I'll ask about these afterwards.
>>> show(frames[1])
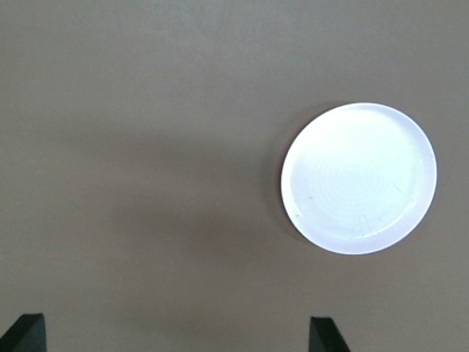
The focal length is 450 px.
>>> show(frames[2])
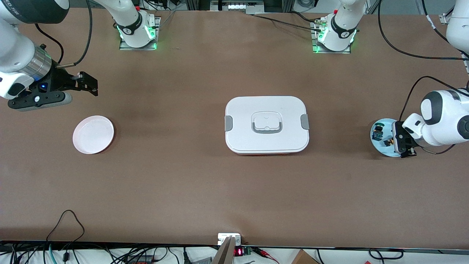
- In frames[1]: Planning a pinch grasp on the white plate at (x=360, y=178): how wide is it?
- Just about 18.8 cm.
